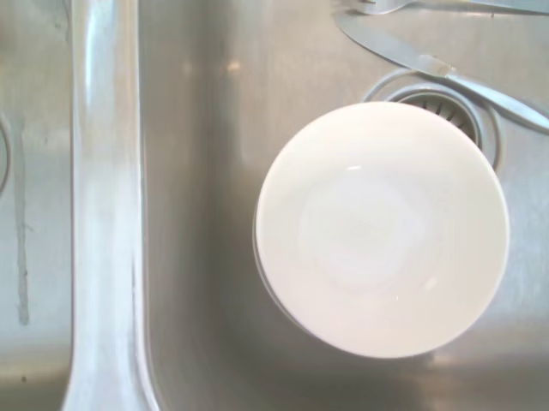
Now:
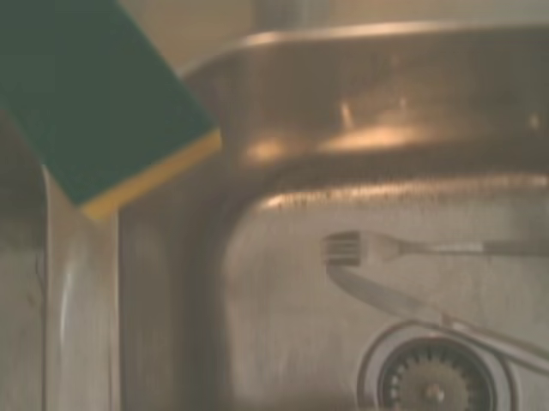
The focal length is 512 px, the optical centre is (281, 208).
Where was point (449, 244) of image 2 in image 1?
[454, 1]
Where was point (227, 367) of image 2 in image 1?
[234, 101]
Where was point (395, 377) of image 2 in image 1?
hidden
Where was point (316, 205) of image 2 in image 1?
out of view
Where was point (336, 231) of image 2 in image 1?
out of view
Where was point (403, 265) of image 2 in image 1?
[408, 20]
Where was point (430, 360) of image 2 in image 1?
[423, 107]
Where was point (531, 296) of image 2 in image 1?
[528, 55]
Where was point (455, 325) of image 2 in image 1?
[451, 77]
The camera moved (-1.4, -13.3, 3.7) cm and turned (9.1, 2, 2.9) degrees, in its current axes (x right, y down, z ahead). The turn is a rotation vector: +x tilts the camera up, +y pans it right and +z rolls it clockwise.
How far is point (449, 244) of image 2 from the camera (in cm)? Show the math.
Match in image 1: (454, 1)
Lens distortion: small
Corrected for the turn = (454, 1) rotated by (-9.1, -2, -2.9) degrees = (418, 85)
Shift in y = 85 - 244 = -159 px
Pixels from centre = 85 - 208 = -123 px
Depth = (focal length * move down - pixels from centre * move ahead) / shift = (512 * (-13.3) - (-123) * 3.7) / (-159) = (-6809.6 - (-455.1)) / (-159) = -6354.5 / (-159) = 40.0 cm
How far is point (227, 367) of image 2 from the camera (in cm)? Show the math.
Match in image 1: (234, 101)
Lens distortion: small
Corrected for the turn = (234, 101) rotated by (-9.1, -2, -2.9) degrees = (214, 186)
Shift in y = 186 - 367 = -181 px
Pixels from centre = 186 - 208 = -22 px
Depth = (focal length * move down - pixels from centre * move ahead) / shift = (512 * (-13.3) - (-22) * 3.7) / (-181) = (-6809.6 - (-81.4)) / (-181) = -6728.2 / (-181) = 37.2 cm
